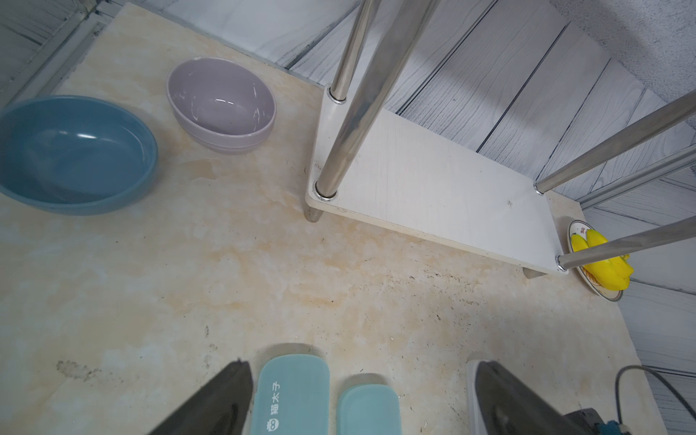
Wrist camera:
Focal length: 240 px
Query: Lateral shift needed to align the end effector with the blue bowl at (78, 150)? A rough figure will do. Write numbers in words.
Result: twenty-eight centimetres left
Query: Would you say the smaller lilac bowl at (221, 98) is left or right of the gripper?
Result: left
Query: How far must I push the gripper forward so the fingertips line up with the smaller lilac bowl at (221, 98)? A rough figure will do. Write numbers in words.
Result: twenty-nine centimetres
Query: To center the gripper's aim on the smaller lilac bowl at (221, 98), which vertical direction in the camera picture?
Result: up
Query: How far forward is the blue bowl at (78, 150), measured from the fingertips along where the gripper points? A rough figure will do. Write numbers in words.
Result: nineteen centimetres
